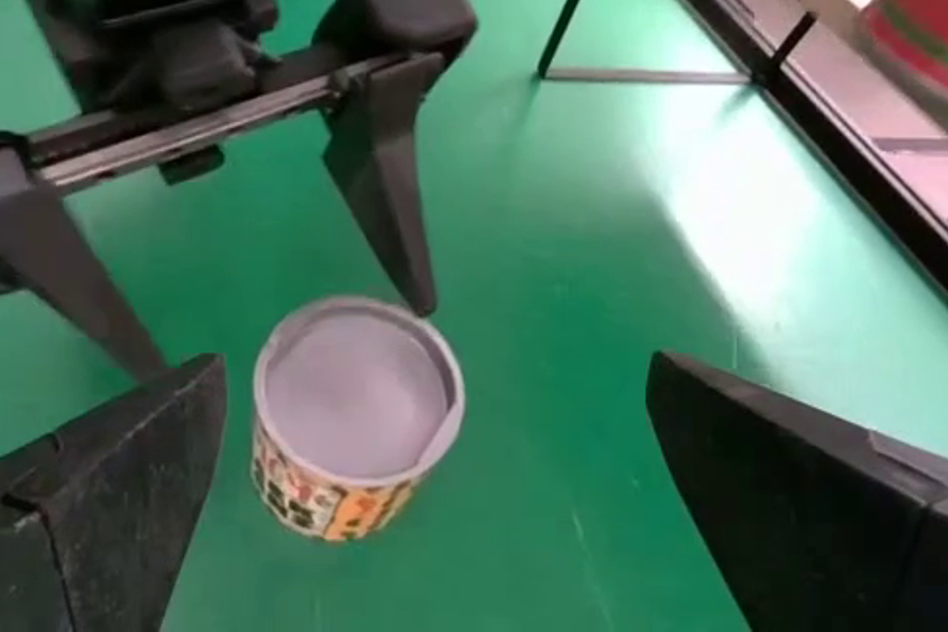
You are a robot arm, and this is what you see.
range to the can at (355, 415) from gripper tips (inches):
3.5
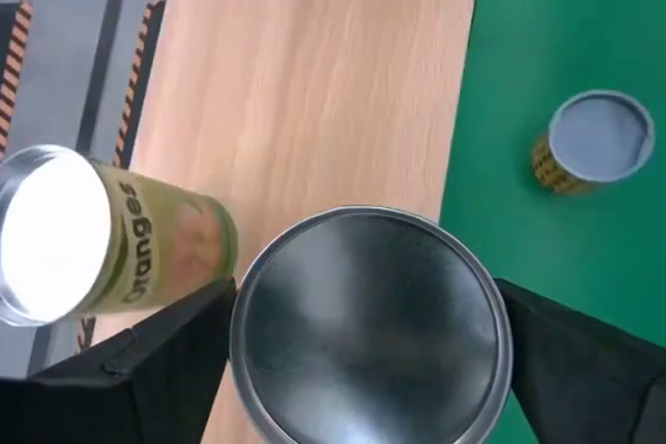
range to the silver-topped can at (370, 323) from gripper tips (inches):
0.6
